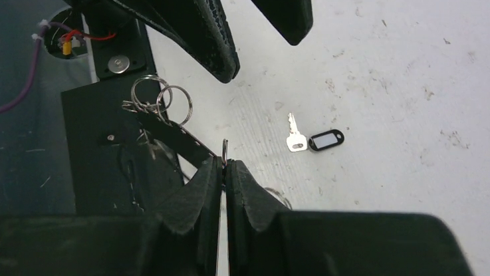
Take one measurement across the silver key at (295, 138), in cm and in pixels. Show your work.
True size ≈ 4.4 cm
Endpoints: (294, 118), (297, 151)
Apparent size = sqrt((297 - 294)^2 + (151 - 118)^2) = 33 px
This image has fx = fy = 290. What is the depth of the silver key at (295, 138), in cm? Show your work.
Distance = focal length * true size / apparent size = 290 * 4.4 / 33 = 38.7 cm
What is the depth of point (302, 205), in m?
0.346
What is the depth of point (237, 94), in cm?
39.5
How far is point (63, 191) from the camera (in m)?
0.354
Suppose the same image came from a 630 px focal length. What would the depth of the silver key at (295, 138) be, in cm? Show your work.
Distance = focal length * true size / apparent size = 630 * 4.4 / 33 = 84.0 cm
